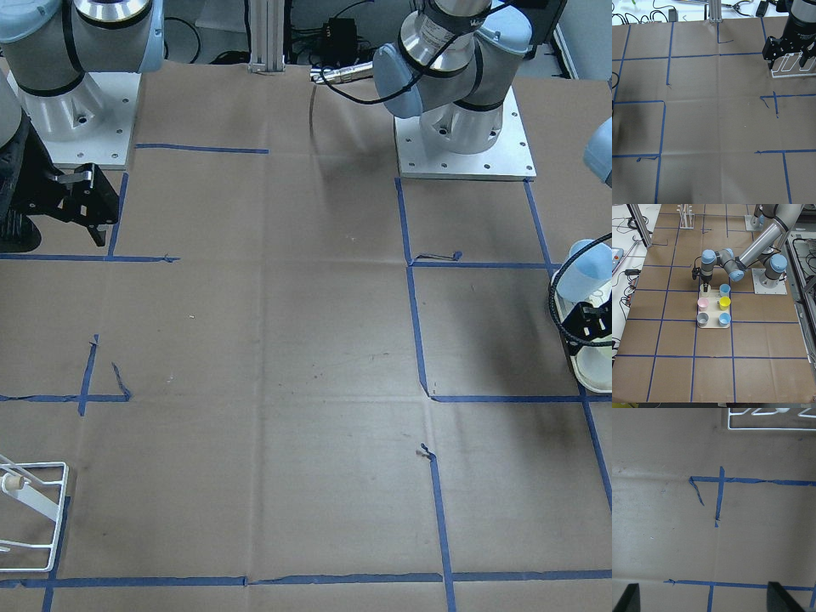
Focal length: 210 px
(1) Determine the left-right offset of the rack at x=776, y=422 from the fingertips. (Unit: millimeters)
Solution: right 155 millimetres
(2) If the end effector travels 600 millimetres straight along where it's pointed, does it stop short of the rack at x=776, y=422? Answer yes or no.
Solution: no
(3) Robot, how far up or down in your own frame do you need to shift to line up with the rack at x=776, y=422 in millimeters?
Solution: up 199 millimetres
